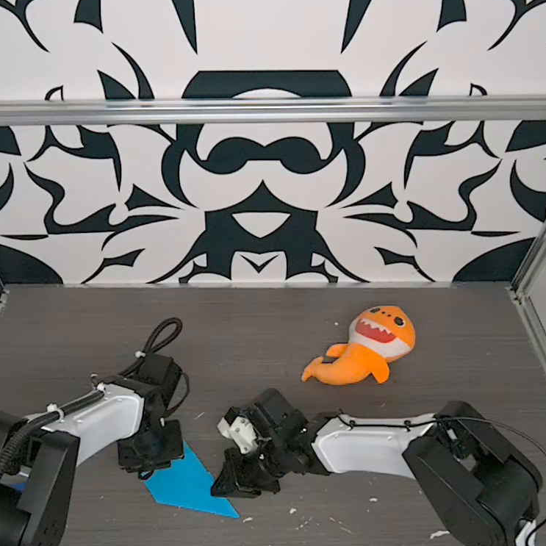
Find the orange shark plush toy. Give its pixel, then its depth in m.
(378, 335), 1.048 m
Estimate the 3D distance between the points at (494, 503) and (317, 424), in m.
0.265
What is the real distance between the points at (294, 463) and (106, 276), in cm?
71.8
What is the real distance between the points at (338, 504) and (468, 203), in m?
0.668
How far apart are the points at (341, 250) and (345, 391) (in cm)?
33.9
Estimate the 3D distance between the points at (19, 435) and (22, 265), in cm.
79.2
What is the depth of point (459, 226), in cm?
117.4
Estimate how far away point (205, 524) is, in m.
0.905
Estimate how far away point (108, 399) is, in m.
0.656
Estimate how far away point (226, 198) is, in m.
1.120
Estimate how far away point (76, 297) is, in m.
1.279
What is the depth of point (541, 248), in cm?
118.2
